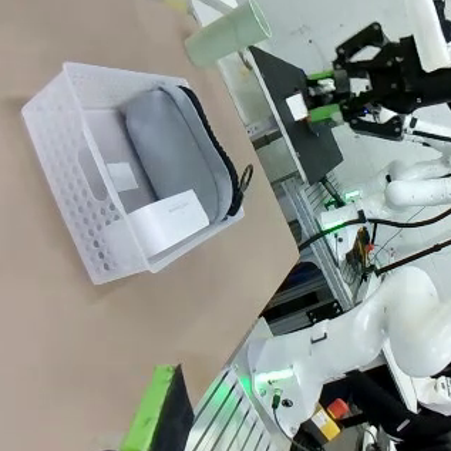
- wondering how long the pale green cup is
- 0.169 m.
- Which has the larger depth value, the pale green cup or the grey pouch?
- The pale green cup.
